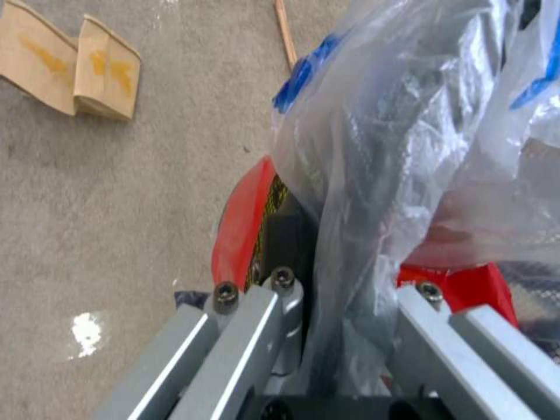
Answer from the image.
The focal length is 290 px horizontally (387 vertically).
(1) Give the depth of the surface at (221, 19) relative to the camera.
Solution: 516 mm
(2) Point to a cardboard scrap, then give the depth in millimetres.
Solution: (70, 67), 391 mm
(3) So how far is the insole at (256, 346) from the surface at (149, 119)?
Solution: no insole in view
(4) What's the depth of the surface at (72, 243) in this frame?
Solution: 409 mm
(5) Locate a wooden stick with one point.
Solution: (286, 32)
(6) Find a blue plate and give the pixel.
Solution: not found
